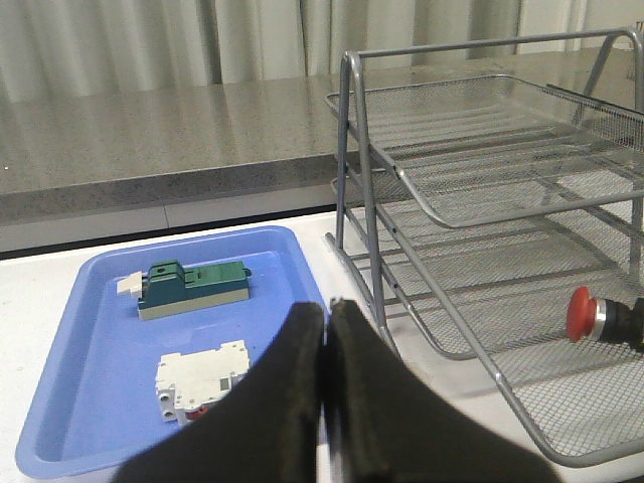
the surface at [368, 451] depth (from camera) (m)	0.063
the white block seen at [201, 380] depth (m)	0.406
measured depth of the surface at [609, 433] (m)	0.384
blue tray position in the image	[71, 403]
